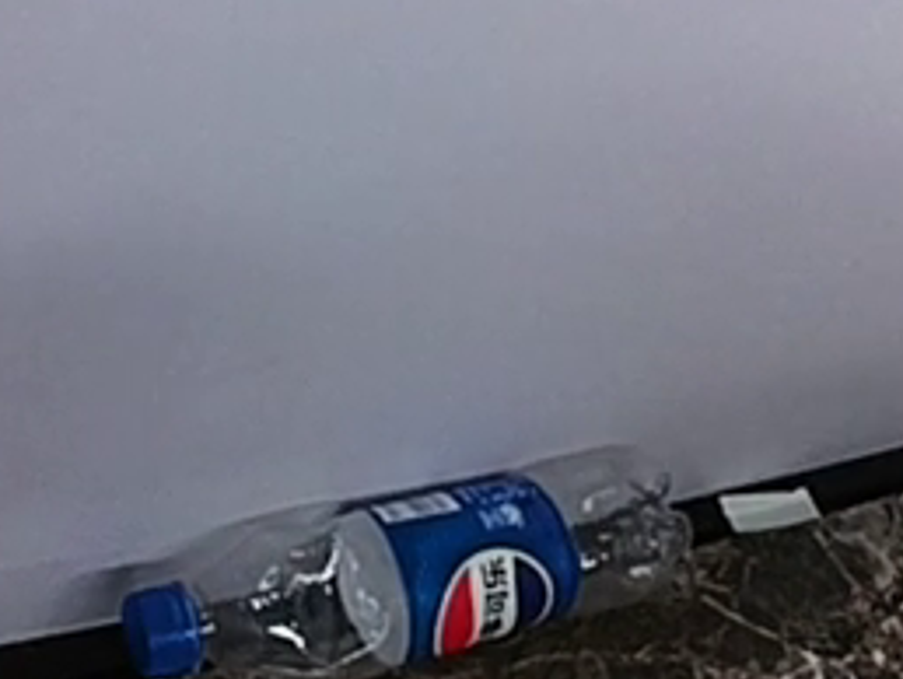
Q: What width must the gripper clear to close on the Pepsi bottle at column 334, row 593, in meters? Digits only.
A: 0.062
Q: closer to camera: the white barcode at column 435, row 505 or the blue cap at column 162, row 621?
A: blue cap
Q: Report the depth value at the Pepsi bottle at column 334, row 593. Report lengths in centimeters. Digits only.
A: 40.8
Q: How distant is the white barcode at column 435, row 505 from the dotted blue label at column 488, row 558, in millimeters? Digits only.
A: 28
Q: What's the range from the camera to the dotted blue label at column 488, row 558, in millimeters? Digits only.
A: 444
